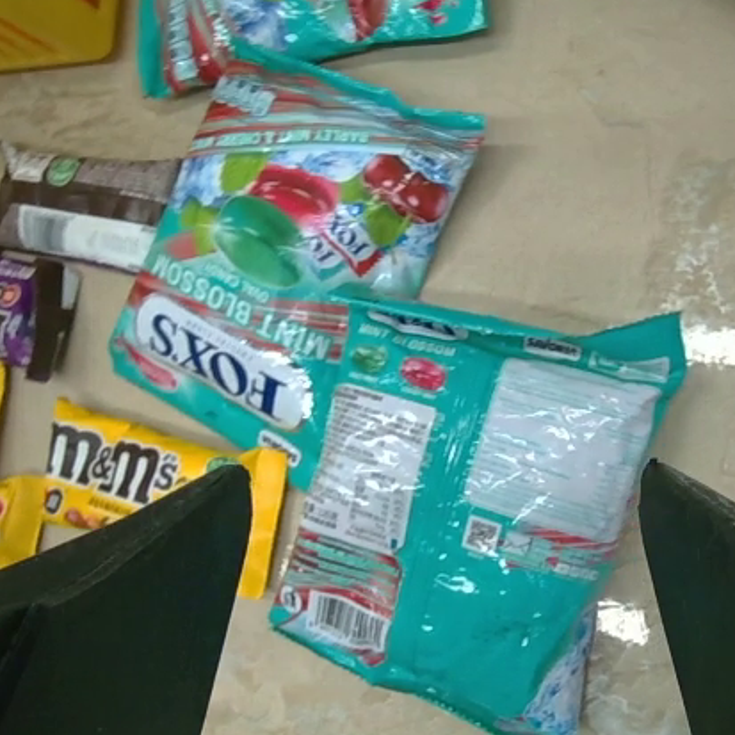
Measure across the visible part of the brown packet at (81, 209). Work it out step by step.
True span ≈ 5.2 cm
Opposite edges: (76, 261), (88, 157)
Span in the image = sqrt((88 - 76)^2 + (261 - 157)^2) = 105 px
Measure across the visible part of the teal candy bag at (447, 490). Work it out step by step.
True span ≈ 11.3 cm
Opposite edges: (323, 454), (616, 539)
Span in the image = sqrt((616 - 323)^2 + (539 - 454)^2) = 305 px
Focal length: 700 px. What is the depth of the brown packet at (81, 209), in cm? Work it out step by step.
Depth = focal length * true span / span in the image = 700 * 5.2 / 105 = 34.7 cm
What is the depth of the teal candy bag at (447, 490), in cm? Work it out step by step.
Depth = focal length * true span / span in the image = 700 * 11.3 / 305 = 25.9 cm
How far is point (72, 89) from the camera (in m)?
0.371
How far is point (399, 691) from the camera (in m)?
0.270
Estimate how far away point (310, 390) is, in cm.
28.7
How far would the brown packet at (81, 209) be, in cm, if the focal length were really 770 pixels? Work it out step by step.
Depth = focal length * true span / span in the image = 770 * 5.2 / 105 = 38.1 cm
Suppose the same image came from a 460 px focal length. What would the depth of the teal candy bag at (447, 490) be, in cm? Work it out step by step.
Depth = focal length * true span / span in the image = 460 * 11.3 / 305 = 17.0 cm
